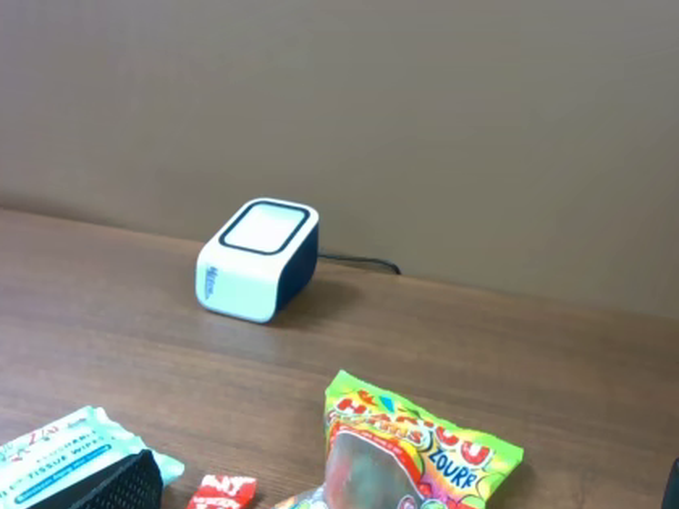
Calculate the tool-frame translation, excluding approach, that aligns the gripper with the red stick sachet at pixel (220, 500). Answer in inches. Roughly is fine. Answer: 4 in to the left / 6 in down
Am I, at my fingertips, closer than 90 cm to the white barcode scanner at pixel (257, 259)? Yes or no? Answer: yes
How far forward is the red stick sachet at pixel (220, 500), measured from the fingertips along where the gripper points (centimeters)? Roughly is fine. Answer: 15 cm
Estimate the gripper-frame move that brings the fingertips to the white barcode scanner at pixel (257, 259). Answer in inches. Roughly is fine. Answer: 6 in to the left / 4 in down / 15 in forward
